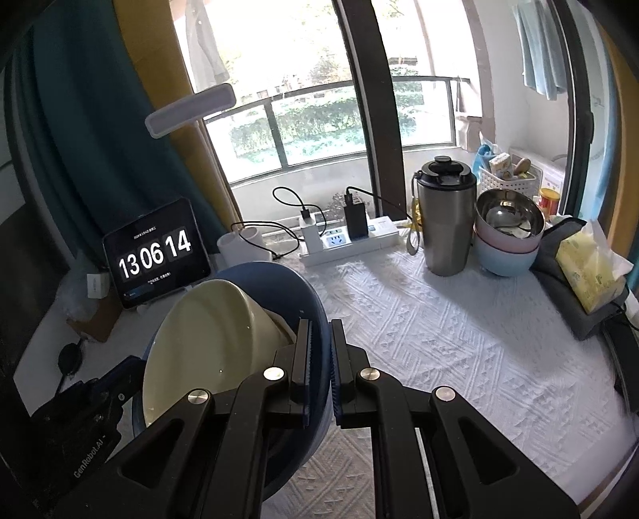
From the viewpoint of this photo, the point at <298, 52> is 116.6 centimetres away.
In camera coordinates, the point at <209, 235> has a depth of 49.8 centimetres.
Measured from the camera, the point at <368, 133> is 51.8 centimetres away.
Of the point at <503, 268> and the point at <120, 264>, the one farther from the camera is the point at <120, 264>.
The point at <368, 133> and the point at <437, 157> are 26.6 centimetres apart.
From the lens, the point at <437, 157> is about 30.5 centimetres away.
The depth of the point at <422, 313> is 31.4 centimetres.
